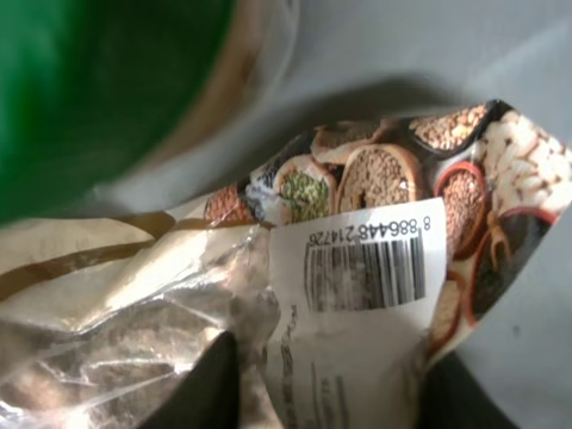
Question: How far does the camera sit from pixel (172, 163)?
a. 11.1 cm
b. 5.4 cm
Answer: a. 11.1 cm

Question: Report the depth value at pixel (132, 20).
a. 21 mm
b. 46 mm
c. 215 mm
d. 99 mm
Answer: d. 99 mm

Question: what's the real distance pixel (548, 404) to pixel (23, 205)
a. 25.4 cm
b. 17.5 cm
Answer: b. 17.5 cm

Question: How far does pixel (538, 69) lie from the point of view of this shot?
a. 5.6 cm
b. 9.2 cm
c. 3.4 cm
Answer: b. 9.2 cm

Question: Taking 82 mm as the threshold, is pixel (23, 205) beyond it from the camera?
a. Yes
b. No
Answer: a. Yes

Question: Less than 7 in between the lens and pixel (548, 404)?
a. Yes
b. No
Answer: a. Yes

